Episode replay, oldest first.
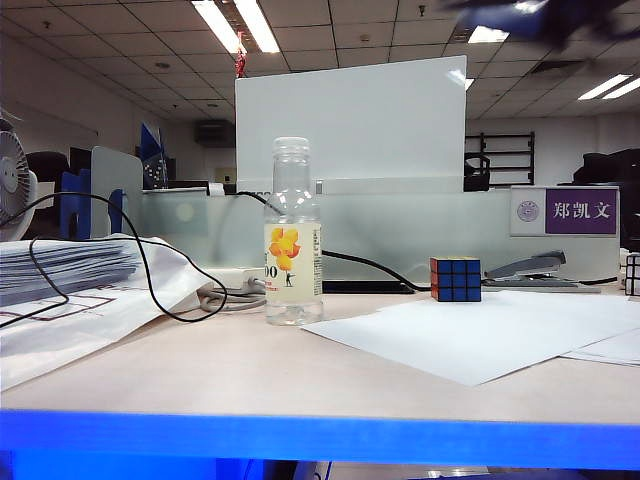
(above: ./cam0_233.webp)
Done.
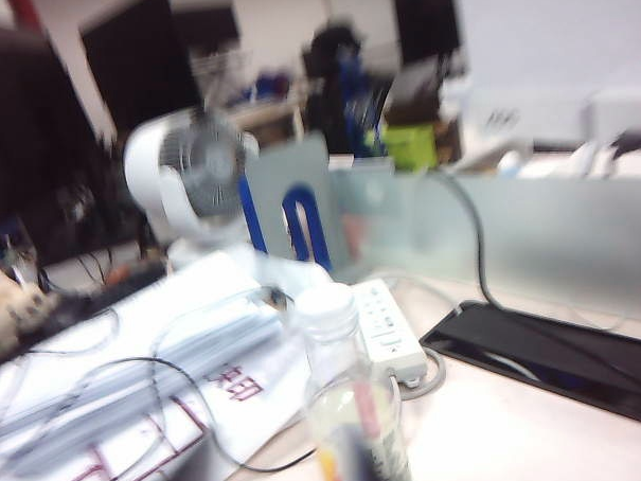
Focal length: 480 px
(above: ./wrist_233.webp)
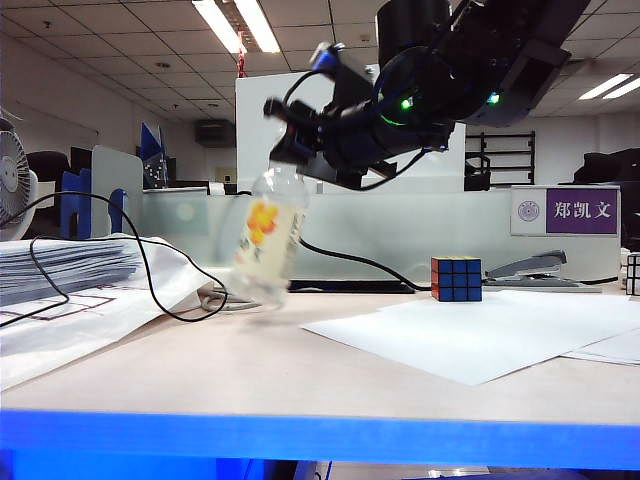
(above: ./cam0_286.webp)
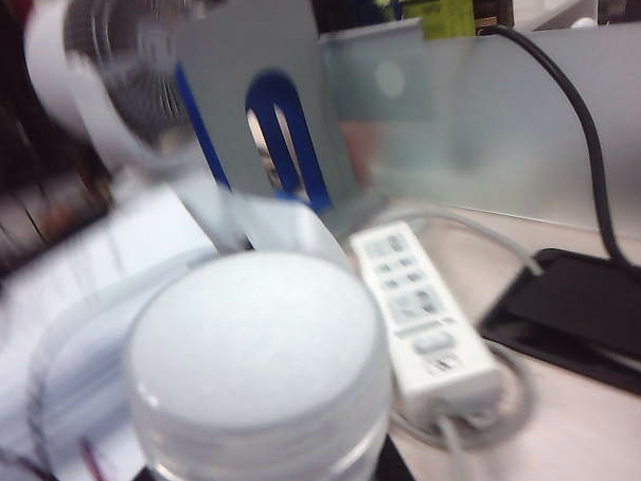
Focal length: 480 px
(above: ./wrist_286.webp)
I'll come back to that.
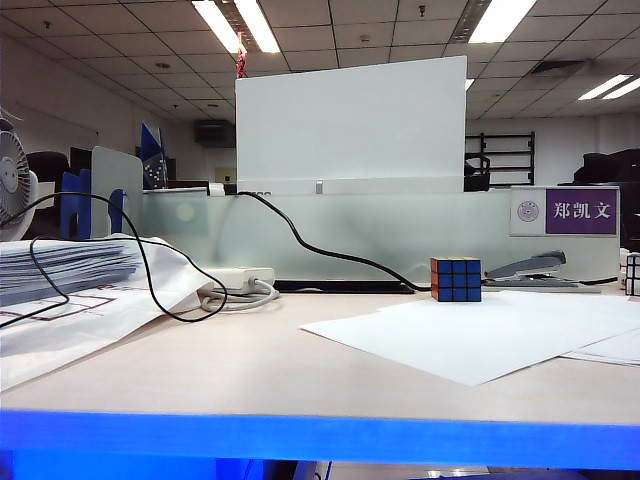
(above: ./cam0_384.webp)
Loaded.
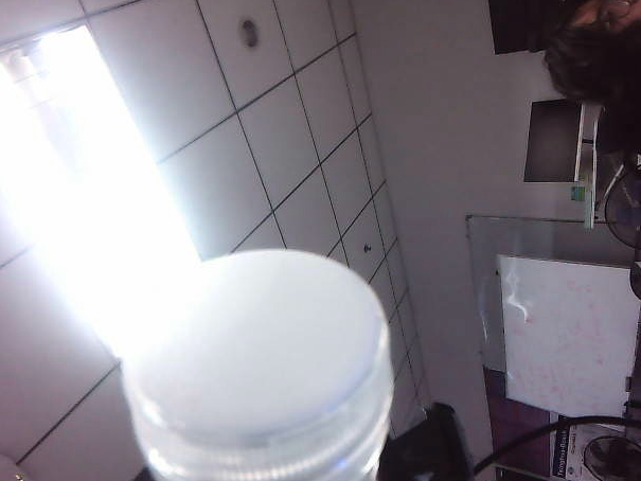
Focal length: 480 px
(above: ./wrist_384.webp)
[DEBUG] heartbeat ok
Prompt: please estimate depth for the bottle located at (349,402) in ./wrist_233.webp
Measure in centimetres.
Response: 29.3

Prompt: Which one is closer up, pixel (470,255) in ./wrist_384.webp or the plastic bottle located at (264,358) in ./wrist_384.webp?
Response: plastic bottle located at (264,358) in ./wrist_384.webp

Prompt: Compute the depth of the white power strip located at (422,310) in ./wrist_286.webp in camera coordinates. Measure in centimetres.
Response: 31.9

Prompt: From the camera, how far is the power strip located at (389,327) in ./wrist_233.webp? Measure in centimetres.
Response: 54.1

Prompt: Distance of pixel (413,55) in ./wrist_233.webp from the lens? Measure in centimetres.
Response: 313.0

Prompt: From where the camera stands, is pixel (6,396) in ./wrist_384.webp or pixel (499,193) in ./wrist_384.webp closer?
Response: pixel (6,396) in ./wrist_384.webp

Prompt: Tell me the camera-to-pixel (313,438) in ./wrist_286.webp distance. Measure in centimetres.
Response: 6.3

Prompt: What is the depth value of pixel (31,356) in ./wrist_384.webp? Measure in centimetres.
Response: 163.6

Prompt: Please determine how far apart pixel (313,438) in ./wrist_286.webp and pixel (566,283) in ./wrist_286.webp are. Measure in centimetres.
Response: 33.6

